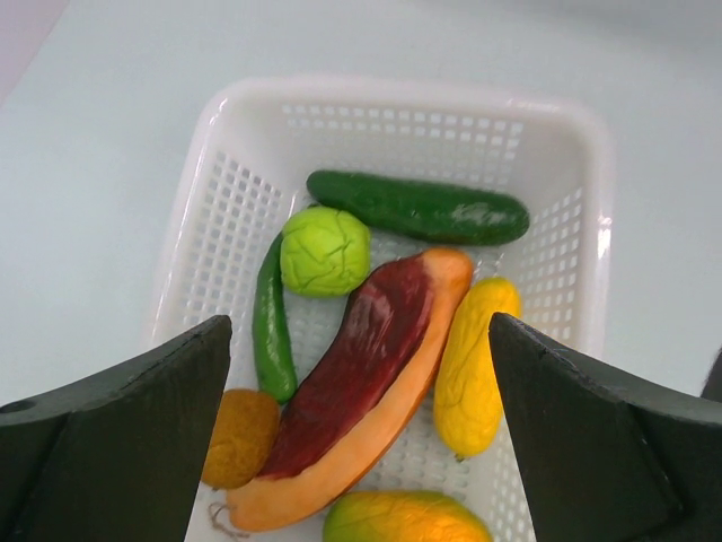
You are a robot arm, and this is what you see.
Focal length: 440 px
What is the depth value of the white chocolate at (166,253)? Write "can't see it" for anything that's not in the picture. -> can't see it
what depth is the dark green cucumber at
Write "can't see it" for anything that's not in the picture. -> 31.5 cm
Can you tell if the white slotted basket at (262,93) is more than 70 cm away from the camera? Reply YES or NO. Write "can't see it" for anything that's not in the picture. -> NO
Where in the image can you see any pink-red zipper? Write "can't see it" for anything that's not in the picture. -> can't see it
Point to the lime-green ball. Write "can't see it" for anything that's not in the picture. -> (325,251)
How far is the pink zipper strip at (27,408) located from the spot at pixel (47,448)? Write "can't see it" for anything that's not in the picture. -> can't see it
